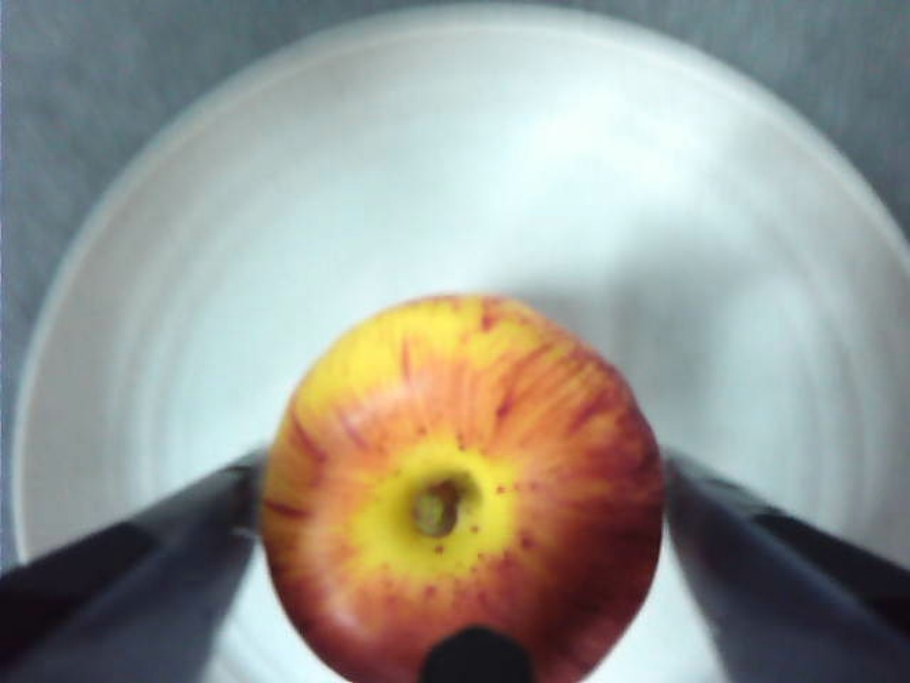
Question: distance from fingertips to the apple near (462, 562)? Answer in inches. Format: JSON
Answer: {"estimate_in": 1.5}

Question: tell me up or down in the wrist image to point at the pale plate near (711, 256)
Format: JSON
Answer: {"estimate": "up"}

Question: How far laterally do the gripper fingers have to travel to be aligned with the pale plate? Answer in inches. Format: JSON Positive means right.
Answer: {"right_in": 2.4}

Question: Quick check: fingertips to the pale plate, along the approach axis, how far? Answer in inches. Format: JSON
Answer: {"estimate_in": 1.6}

